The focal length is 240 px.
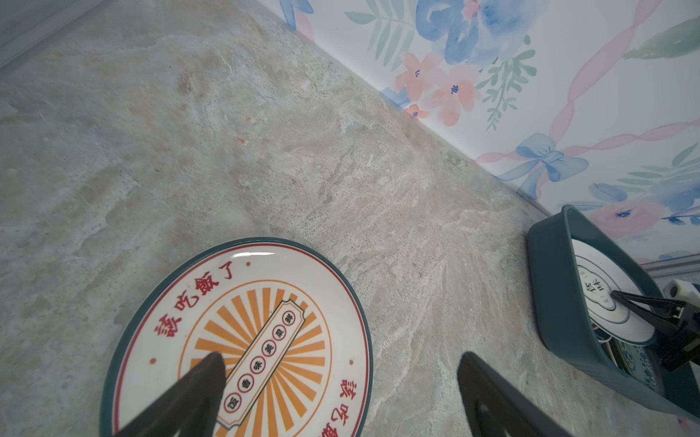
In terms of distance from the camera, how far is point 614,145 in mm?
423

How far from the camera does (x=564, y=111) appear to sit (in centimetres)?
39.4

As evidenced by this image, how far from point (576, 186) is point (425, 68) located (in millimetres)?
403

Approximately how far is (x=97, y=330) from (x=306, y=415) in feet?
0.50

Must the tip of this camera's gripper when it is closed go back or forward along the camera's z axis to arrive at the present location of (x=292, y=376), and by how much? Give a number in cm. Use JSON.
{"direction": "forward", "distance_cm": 9.9}

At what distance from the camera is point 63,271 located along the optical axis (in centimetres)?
15.7

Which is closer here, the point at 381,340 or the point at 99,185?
the point at 99,185

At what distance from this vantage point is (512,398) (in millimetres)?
68

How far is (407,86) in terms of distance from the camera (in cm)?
40.8

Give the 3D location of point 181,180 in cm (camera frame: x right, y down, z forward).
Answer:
(-13.9, -3.4, 20.9)

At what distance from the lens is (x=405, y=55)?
0.37m

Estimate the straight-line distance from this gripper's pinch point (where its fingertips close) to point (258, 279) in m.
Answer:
0.13

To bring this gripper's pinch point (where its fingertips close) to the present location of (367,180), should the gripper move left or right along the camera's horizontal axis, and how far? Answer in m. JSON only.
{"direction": "right", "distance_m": 0.028}

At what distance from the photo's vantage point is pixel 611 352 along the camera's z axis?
1.357 feet

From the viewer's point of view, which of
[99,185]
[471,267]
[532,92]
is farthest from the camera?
[532,92]

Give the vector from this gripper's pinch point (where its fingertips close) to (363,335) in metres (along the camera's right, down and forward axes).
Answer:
(0.017, 0.047, 0.130)

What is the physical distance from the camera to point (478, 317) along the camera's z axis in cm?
32.3

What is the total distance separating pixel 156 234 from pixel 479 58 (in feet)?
1.48

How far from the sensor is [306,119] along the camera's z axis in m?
0.30

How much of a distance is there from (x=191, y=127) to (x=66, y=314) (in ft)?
0.53

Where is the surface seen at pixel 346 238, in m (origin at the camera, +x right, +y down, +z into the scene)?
(0.001, 0.017, 0.266)

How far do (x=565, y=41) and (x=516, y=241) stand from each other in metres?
0.28

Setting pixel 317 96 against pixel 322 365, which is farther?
pixel 317 96

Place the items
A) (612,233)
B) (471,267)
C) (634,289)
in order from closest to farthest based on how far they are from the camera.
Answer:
1. (471,267)
2. (634,289)
3. (612,233)

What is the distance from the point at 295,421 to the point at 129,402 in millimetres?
108

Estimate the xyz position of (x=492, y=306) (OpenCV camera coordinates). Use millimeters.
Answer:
(206, 111, 344)

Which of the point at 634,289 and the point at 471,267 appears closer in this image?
the point at 471,267
